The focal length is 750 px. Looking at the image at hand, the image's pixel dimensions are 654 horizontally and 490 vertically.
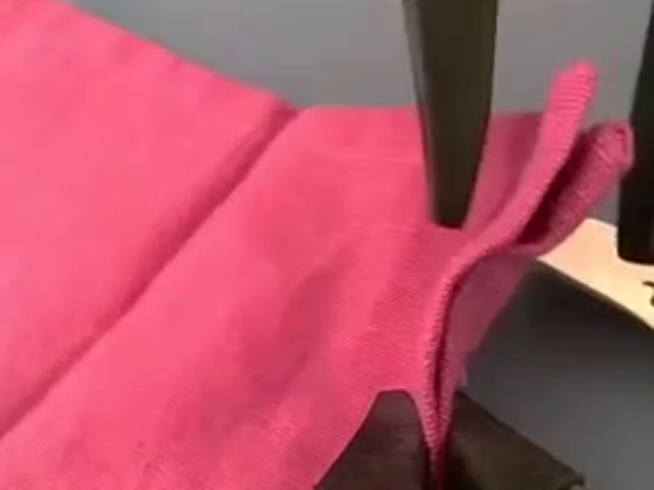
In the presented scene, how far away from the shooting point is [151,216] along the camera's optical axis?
171mm

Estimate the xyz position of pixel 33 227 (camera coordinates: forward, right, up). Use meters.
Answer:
(0.176, -0.068, 0.004)

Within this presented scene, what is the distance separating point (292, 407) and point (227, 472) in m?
0.016

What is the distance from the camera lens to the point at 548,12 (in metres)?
0.195

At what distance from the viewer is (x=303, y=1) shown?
0.712ft

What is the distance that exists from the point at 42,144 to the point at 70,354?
2.45 inches

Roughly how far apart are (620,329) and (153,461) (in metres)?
0.090

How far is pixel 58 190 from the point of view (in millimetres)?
181

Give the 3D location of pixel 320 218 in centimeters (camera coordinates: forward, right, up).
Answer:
(16.0, -0.1, 0.5)

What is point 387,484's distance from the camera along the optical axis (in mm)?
72

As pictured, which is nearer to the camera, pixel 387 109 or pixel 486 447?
pixel 486 447

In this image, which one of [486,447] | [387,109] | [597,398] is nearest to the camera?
[486,447]

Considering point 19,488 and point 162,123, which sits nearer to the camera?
point 19,488

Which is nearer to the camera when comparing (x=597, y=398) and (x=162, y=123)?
(x=597, y=398)

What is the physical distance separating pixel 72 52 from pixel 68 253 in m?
0.066

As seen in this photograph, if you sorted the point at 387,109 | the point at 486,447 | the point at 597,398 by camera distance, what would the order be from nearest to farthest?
the point at 486,447, the point at 597,398, the point at 387,109

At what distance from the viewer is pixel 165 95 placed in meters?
0.192

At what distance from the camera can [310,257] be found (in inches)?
6.09

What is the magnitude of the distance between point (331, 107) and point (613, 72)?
67mm

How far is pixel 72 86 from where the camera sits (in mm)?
200

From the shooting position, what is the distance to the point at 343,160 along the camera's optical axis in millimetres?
169

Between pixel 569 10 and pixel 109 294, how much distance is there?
13.3 centimetres

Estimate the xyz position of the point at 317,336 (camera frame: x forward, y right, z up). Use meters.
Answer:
(0.143, -0.002, -0.018)
